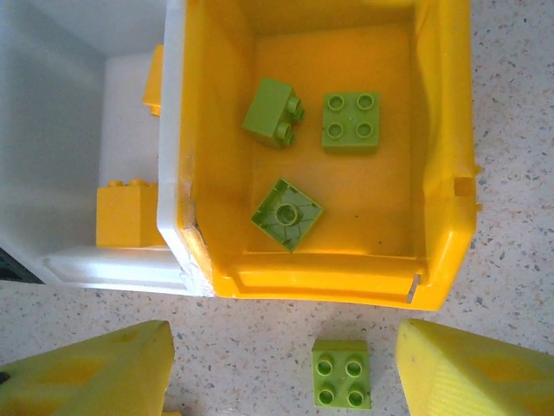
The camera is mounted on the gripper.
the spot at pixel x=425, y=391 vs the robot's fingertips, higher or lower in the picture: Lower
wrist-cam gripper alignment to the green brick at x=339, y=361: Right: 0.032 metres, down: 0.086 metres
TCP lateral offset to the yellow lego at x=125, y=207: Left: 0.096 metres
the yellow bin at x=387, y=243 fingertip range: 0.127 metres
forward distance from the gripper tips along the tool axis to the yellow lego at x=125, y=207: 0.119 metres
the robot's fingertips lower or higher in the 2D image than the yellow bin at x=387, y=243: Lower
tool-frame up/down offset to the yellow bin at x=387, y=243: Down: 0.034 metres
